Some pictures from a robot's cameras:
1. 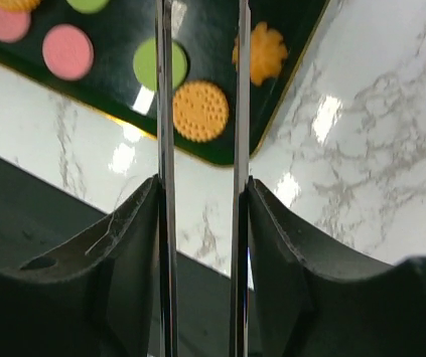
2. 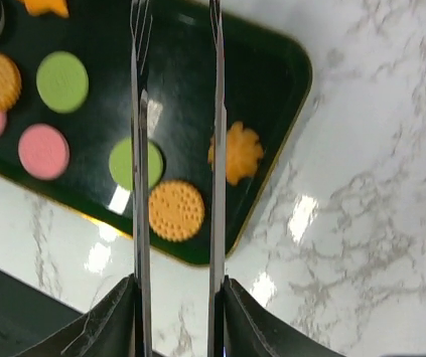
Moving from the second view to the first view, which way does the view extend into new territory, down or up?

down

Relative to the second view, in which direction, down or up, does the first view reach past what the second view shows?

down

